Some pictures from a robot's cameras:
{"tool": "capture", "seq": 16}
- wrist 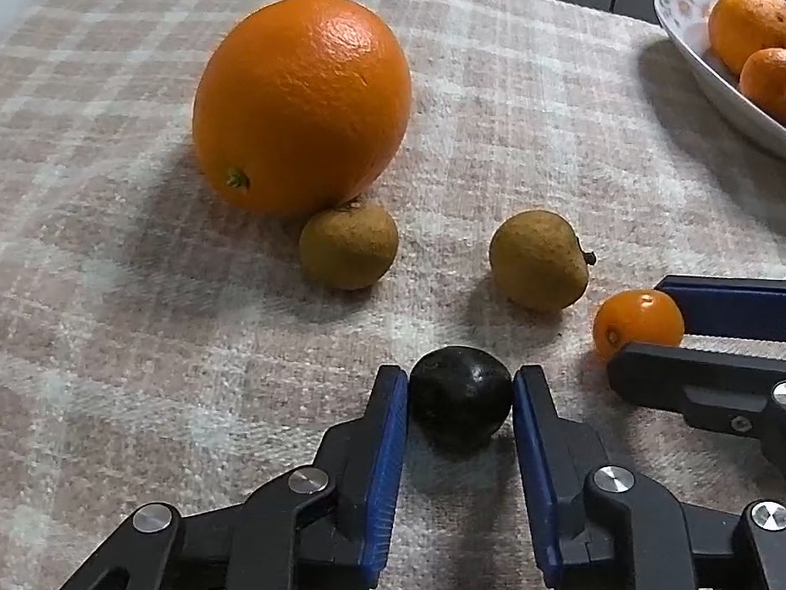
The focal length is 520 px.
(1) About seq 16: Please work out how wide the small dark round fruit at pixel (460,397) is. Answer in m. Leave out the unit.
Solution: 0.025
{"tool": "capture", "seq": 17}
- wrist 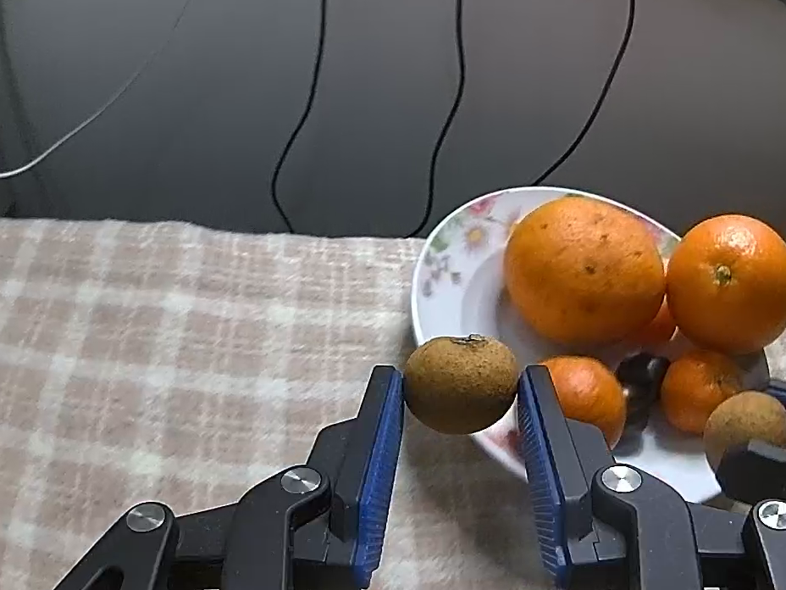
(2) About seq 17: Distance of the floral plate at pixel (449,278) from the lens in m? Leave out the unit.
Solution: 0.227
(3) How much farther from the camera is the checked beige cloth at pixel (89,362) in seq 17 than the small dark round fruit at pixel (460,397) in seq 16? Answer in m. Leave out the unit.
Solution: 0.063
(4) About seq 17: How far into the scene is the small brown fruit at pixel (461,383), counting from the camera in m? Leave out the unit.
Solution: 0.112
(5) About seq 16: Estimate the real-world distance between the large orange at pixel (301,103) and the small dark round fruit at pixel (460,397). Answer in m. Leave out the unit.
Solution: 0.080
